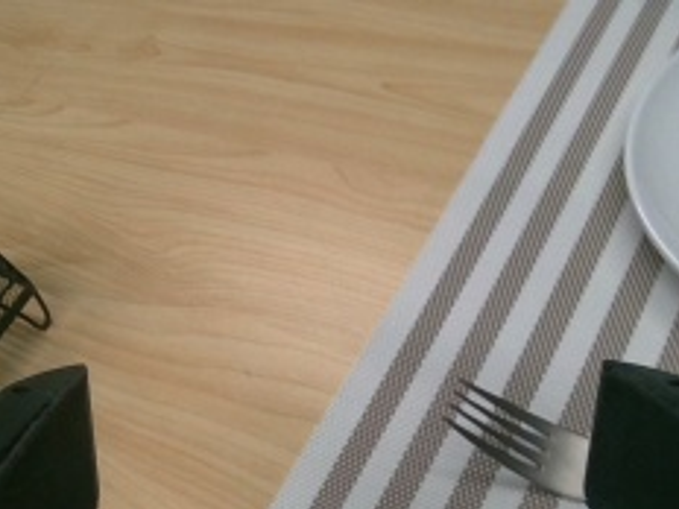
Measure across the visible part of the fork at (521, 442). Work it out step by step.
Physical size ≈ 2.1 cm
Endpoints: (510, 466), (534, 416)
Apparent size = √((534 − 510)² + (466 − 416)²) = 55 px
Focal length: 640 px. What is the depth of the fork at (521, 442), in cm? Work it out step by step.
Depth = focal length × physical size / apparent size = 640 × 2.1 / 55 = 24.4 cm
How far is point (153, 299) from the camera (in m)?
0.321
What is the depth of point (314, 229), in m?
0.313
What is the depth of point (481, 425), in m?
0.239
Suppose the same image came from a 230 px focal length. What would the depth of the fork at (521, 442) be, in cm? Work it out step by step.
Depth = focal length × physical size / apparent size = 230 × 2.1 / 55 = 8.8 cm
